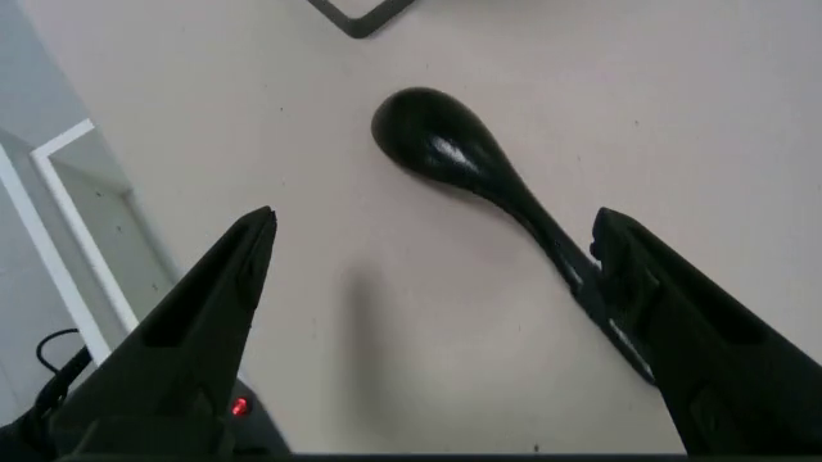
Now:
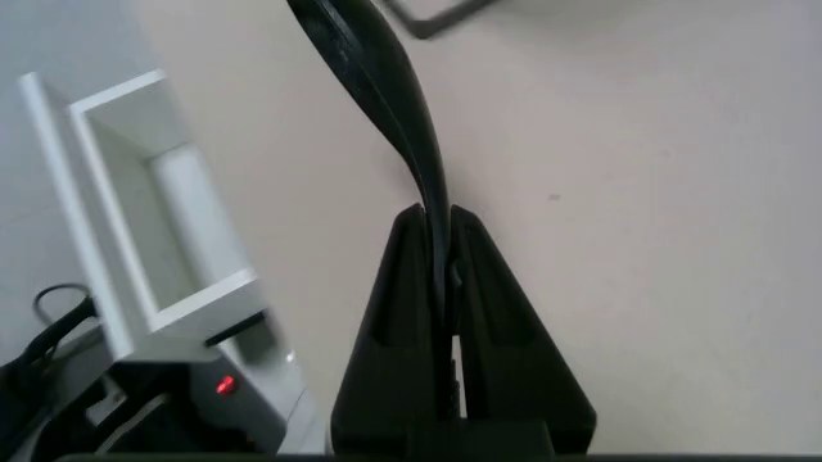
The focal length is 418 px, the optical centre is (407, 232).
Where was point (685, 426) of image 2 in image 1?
hidden
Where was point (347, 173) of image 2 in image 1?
[295, 194]
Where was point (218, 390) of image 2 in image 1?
[235, 411]
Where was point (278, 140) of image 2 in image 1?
[218, 169]
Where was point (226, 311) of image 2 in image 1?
hidden
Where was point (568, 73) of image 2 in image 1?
[519, 52]
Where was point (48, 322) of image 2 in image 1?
[53, 371]
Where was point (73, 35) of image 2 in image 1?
[36, 75]
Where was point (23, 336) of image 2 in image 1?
[33, 385]
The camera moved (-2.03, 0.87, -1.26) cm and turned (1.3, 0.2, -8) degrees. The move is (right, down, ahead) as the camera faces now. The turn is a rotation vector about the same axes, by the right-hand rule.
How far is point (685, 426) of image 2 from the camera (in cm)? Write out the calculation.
Same point in image 1: hidden, so can't triangulate
Estimated depth ≈ 17.8 cm
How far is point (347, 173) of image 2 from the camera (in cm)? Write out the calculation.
Same point in image 1: (295, 194)
Lens distortion: small
With the camera's turn undone = (295, 194) rotated by (-1.3, -0.2, 8) degrees = (299, 188)
Parallax in x = 299 - 347 = -48 px
Pixels from centre = 299 - 407 = -108 px
Depth = (focal length × move right - pixels from centre × move ahead) / parallax = (418 × (-2.03) - (-108) × (-1.26)) / (-48) = (-848.54 - 136.08) / (-48) = -984.62 / (-48) = 20.5 cm
